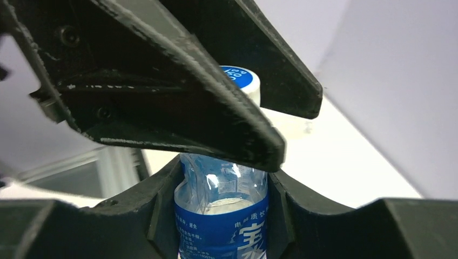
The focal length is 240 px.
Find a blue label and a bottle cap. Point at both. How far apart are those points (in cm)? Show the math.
Blue label: pixel (224, 236), depth ≈ 9.6 cm
Bottle cap: pixel (242, 75), depth ≈ 8.4 cm
Gap in the image plane ≈ 6.3 cm
Depth gap = 9.6 - 8.4 = 1.2 cm
Total distance = sqrt(gap in the image plane^2 + depth gap^2) = sqrt(6.3^2 + 1.2^2) = 6.4 cm
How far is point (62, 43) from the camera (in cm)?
8.0
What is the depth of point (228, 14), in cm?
8.7
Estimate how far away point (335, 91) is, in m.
0.867
